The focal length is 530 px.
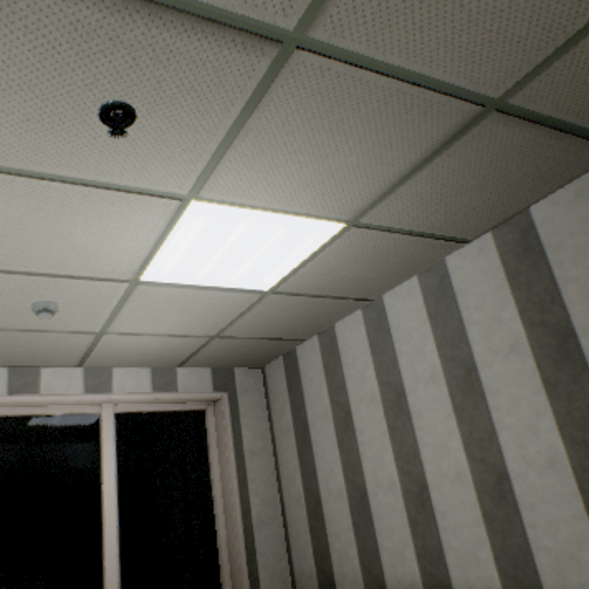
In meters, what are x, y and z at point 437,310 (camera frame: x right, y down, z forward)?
(0.98, 0.11, 3.87)

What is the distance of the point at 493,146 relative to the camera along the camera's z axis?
2645 millimetres

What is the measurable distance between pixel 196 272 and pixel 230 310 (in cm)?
79

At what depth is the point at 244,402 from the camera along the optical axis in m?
5.65

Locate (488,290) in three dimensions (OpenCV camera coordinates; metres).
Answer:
(1.21, -0.02, 3.53)

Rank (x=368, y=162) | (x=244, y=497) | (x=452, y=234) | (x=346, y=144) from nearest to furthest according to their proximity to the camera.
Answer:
(x=346, y=144) → (x=368, y=162) → (x=452, y=234) → (x=244, y=497)

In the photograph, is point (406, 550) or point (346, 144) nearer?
point (346, 144)

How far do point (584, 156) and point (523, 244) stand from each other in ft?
2.06

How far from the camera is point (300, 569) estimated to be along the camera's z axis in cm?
505

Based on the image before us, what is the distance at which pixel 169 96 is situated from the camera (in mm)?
1938

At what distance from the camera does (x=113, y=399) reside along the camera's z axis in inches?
193

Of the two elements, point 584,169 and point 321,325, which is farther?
point 321,325

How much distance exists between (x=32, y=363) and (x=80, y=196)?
9.01 feet

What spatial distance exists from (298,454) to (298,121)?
12.3 feet

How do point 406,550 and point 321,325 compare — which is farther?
point 321,325

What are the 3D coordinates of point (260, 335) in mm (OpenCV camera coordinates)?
(-330, 370, 4783)

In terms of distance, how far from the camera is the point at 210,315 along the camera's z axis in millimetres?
4120

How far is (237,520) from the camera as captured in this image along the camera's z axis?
5084mm

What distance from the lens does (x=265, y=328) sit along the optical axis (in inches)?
182

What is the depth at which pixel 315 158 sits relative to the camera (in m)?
2.46

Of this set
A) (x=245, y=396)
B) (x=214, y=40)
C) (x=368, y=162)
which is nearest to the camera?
(x=214, y=40)

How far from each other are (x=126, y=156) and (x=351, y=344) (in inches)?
114

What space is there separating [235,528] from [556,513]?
299 cm
